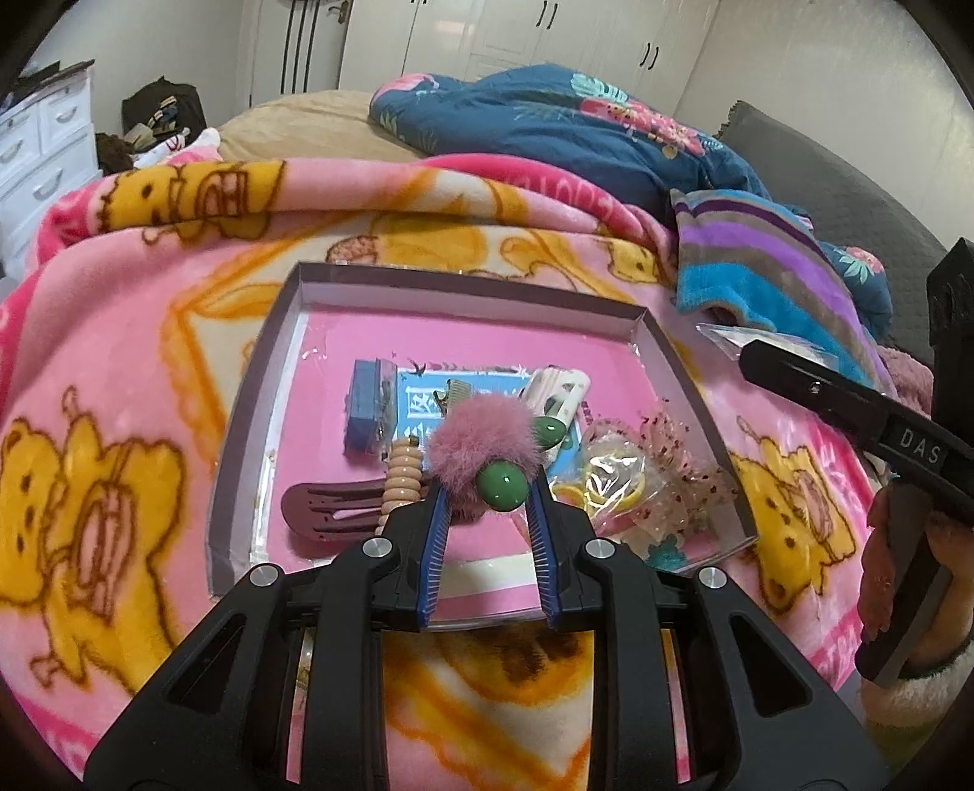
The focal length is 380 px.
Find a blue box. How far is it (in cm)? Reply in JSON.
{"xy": [366, 414], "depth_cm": 17.9}
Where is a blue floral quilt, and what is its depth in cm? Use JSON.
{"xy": [548, 122], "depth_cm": 46.3}
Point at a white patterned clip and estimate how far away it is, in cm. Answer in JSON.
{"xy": [557, 393], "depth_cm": 22.9}
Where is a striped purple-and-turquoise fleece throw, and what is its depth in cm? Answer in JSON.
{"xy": [755, 256], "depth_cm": 29.2}
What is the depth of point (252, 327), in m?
0.235
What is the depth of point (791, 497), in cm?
26.1
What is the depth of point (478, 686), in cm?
13.7
